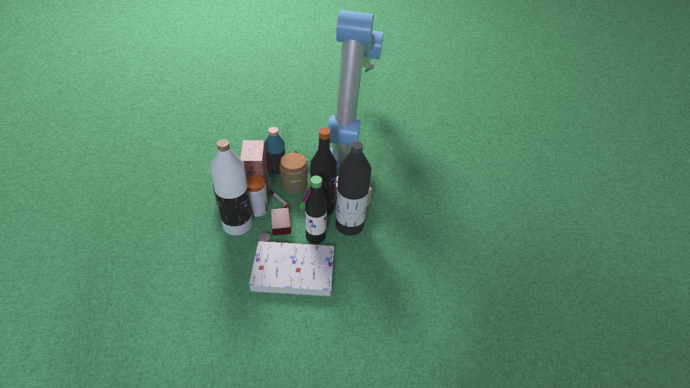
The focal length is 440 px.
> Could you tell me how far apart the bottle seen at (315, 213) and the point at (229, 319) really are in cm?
About 34.8 cm.
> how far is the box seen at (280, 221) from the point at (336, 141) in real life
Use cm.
About 32.4 cm.
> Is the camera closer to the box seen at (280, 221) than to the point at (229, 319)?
No.
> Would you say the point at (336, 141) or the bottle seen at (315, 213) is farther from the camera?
The point at (336, 141).
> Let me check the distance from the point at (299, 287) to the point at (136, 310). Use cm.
About 41.1 cm.
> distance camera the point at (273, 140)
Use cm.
About 138.1 cm.
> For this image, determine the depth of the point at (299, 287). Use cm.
About 115.2 cm.
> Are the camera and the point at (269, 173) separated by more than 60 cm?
Yes.
